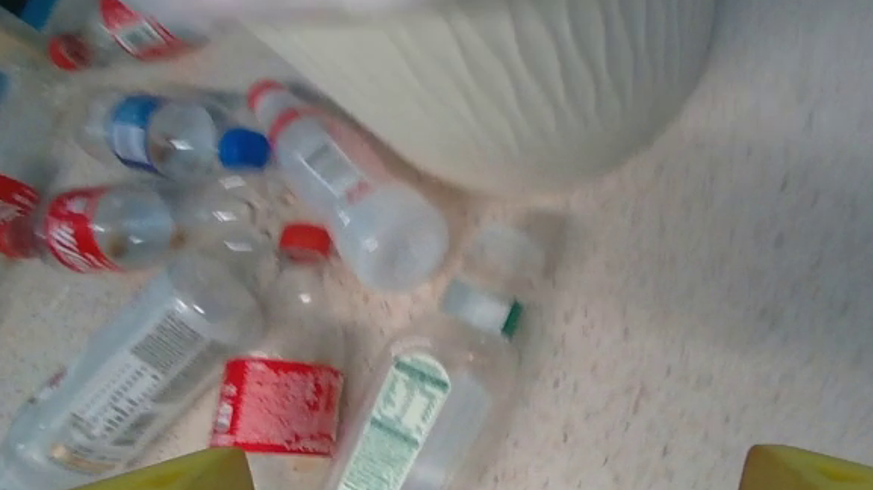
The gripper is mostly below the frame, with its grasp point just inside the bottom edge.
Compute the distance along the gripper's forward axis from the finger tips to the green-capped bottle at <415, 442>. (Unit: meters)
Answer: Approx. 0.126 m.
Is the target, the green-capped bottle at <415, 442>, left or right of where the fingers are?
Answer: Should be left.
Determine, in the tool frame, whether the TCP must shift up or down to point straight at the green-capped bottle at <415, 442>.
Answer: In the gripper frame, the vertical direction toward the green-capped bottle at <415, 442> is down.
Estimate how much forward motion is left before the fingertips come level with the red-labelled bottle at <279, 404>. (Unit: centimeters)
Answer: The red-labelled bottle at <279, 404>: 15.9 cm.
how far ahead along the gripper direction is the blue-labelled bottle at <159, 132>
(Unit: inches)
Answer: Something like 12.7 in.
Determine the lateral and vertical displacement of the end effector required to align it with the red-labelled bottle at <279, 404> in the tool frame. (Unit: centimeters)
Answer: Move the gripper 10.3 cm left and 11.9 cm down.
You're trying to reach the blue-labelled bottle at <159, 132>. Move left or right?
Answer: The answer is left.
